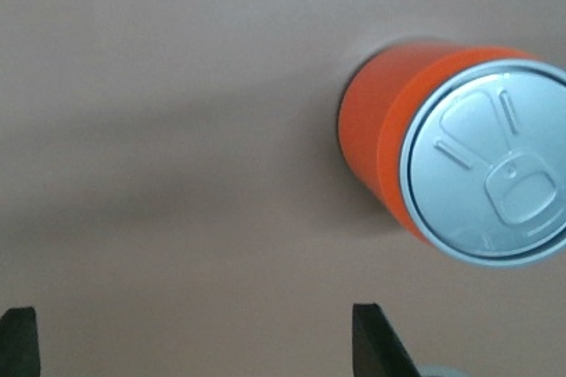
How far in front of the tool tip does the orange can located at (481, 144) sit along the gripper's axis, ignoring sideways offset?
9.6 inches.
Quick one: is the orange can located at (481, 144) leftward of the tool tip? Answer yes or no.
No.
